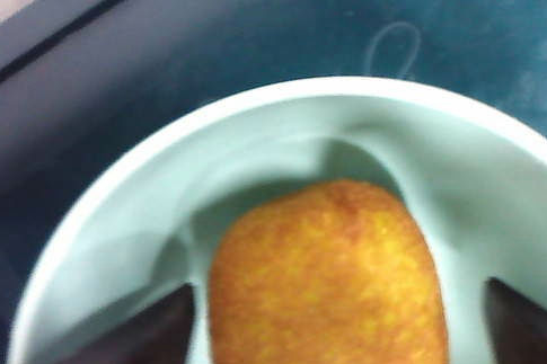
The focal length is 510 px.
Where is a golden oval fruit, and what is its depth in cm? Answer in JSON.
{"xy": [326, 312], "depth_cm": 10.3}
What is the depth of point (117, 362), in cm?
8.7
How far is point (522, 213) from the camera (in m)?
0.120
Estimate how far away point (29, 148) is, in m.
0.143
